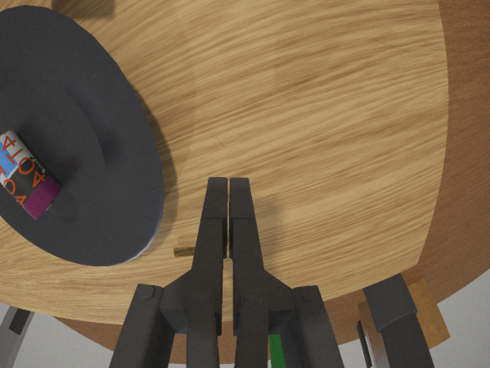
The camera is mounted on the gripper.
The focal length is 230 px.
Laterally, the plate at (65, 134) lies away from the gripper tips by 11 centimeters to the left.
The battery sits 14 centimeters from the gripper's fingertips.
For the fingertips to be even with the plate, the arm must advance 3 centimeters.
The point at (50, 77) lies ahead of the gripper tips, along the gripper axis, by 3 centimeters.
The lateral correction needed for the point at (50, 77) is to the left.
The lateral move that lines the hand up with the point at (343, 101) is 6 centimeters to the right.
